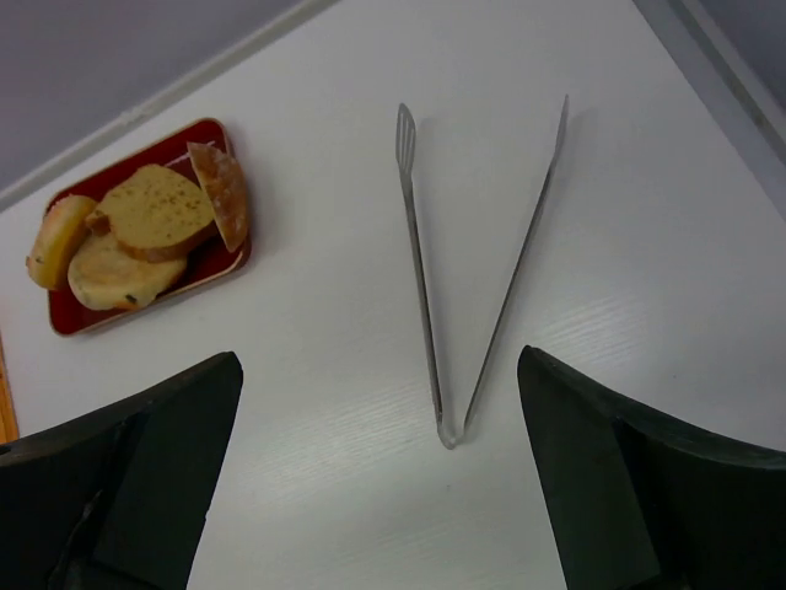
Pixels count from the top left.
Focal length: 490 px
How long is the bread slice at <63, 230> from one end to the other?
roughly 0.088 metres

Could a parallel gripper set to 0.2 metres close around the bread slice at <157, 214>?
yes

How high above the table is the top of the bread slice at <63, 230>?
roughly 0.078 metres

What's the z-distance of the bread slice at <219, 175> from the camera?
roughly 0.410 metres

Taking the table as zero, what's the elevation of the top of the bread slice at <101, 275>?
roughly 0.060 metres

